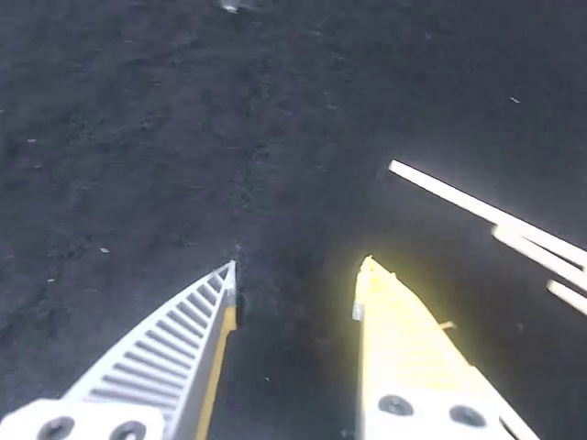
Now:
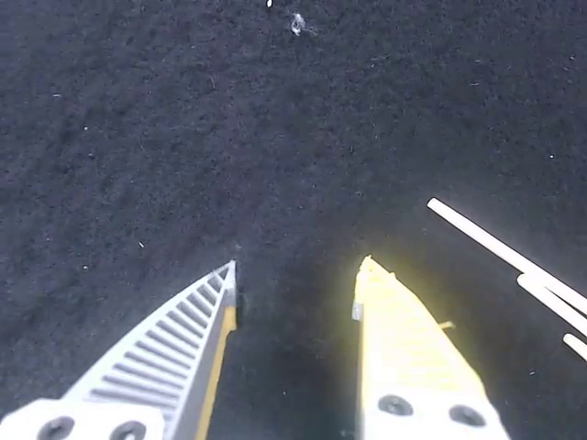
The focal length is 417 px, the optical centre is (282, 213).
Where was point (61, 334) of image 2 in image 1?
[33, 349]
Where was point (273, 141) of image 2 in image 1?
[223, 126]
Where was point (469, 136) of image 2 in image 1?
[426, 91]
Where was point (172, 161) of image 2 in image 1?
[122, 161]
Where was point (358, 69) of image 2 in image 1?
[302, 38]
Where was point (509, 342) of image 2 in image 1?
[490, 297]
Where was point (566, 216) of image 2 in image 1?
[537, 160]
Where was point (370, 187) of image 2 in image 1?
[328, 159]
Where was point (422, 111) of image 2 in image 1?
[374, 72]
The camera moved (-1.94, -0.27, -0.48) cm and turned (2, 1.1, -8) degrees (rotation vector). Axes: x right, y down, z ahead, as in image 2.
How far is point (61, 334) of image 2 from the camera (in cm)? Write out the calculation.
Same point in image 1: (33, 349)
Lens distortion: small
Corrected for the turn = (33, 349) rotated by (-2, -1.1, 8) degrees = (1, 329)
Shift in x = 1 - 61 = -60 px
Pixels from centre = 1 - 282 = -281 px
Depth = (focal length × move right - pixels from centre × move ahead) / shift = (417 × (-1.94) - (-281) × (-0.48)) / (-60) = (-808.98 - 134.88) / (-60) = -943.86 / (-60) = 15.7 cm
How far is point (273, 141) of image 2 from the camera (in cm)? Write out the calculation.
Same point in image 1: (223, 126)
Lens distortion: small
Corrected for the turn = (223, 126) rotated by (-2, -1.1, 8) degrees = (227, 133)
Shift in x = 227 - 273 = -46 px
Pixels from centre = 227 - 282 = -55 px
Depth = (focal length × move right - pixels from centre × move ahead) / shift = (417 × (-1.94) - (-55) × (-0.48)) / (-46) = (-808.98 - 26.4) / (-46) = -835.38 / (-46) = 18.2 cm
